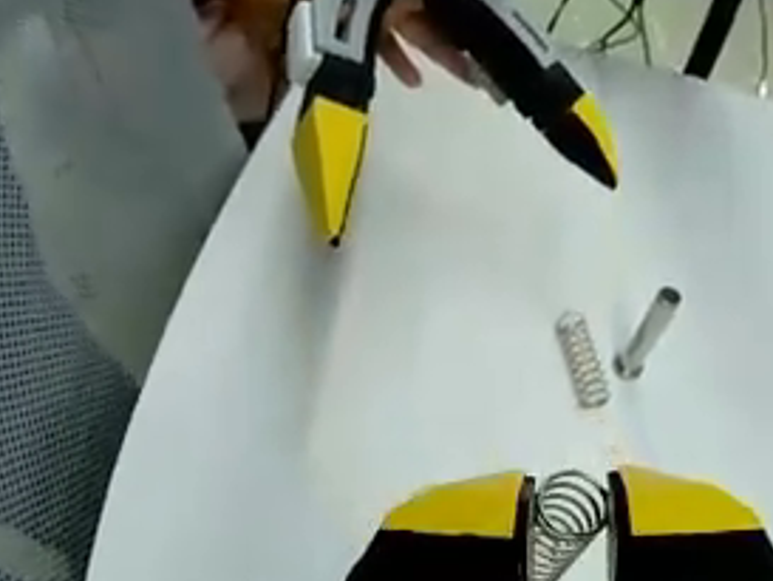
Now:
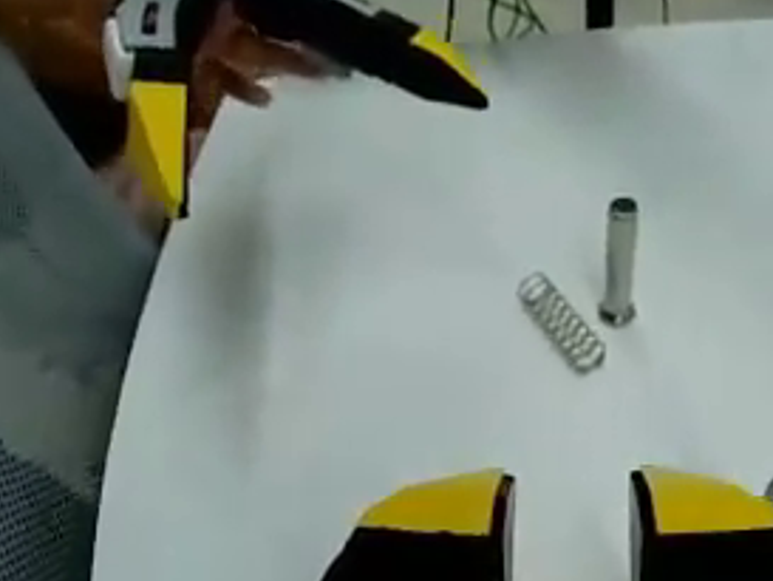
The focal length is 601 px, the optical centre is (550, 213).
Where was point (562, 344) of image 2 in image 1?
[577, 378]
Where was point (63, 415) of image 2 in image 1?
[129, 292]
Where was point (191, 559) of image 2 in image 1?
[225, 463]
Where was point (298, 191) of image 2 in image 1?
[392, 146]
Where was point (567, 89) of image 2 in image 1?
[654, 132]
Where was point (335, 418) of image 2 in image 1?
[380, 381]
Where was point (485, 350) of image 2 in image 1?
[518, 365]
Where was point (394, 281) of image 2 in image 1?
[458, 273]
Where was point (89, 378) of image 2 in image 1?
[159, 263]
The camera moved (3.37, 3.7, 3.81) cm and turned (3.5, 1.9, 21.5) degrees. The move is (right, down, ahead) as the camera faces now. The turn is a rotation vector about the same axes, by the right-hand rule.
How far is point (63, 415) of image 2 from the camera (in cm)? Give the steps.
In image 1: (129, 292)
Lens distortion: too large to triangulate
Depth by eye ≈ 18.9 cm
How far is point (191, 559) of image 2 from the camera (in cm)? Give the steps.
In image 1: (225, 463)
Lens distortion: too large to triangulate
Depth by eye ≈ 15.4 cm
